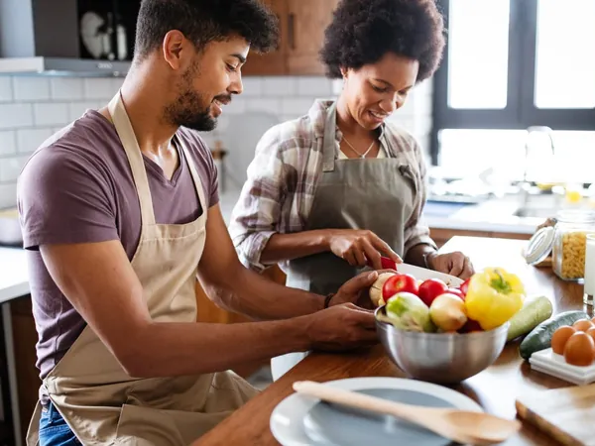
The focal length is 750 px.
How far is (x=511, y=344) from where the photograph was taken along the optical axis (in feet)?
4.76

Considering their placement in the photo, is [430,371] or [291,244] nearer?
[430,371]

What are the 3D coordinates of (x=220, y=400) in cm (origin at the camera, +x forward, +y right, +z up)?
(174, -18, -41)

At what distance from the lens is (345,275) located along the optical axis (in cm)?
210

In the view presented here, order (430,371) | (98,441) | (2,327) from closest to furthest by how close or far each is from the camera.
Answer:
(430,371) < (98,441) < (2,327)

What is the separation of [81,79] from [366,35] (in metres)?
1.85

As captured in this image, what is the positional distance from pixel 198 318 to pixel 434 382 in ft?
7.17

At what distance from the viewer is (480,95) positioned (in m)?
4.21

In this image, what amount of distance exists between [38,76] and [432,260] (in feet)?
6.56

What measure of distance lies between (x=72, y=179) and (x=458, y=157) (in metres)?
3.22

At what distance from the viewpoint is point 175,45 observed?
161 cm

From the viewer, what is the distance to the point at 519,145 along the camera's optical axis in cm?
416

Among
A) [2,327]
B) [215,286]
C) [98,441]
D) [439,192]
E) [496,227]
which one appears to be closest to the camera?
[98,441]

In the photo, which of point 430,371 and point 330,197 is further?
point 330,197

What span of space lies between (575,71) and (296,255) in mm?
2592

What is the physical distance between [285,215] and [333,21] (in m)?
0.60

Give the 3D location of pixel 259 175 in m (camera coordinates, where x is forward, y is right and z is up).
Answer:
(2.06, -0.10, 0.13)

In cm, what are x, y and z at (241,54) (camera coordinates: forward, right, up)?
(170, -13, 38)

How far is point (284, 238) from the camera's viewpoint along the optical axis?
2.01 m

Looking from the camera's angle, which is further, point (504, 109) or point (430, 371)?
point (504, 109)

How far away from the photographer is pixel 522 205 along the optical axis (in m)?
3.68

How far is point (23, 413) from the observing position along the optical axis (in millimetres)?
2646

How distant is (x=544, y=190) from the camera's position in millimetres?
3895
